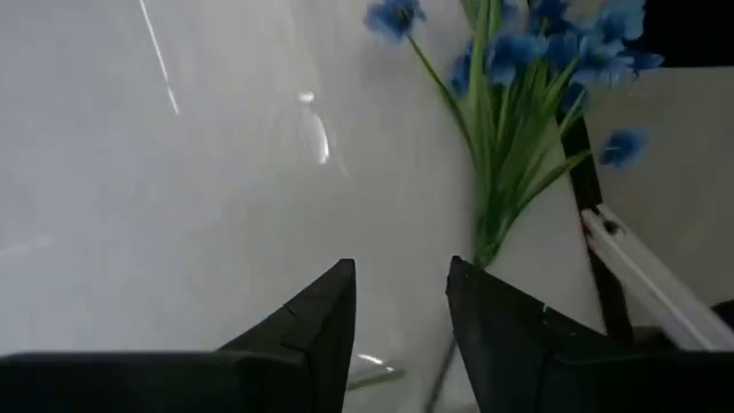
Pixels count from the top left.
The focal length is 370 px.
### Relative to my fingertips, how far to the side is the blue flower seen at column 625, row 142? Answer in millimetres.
183 millimetres right.

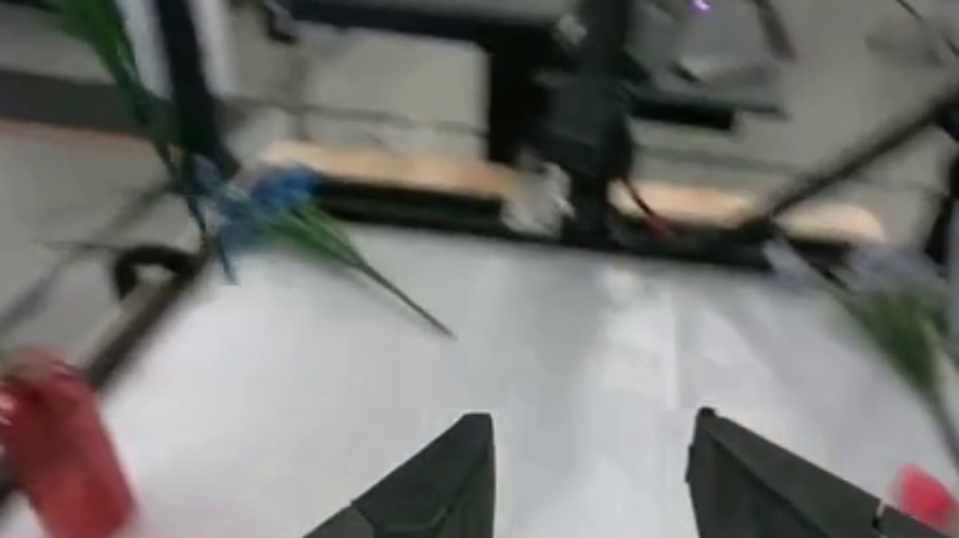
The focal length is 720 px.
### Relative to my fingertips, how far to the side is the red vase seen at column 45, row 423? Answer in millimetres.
285 millimetres left.

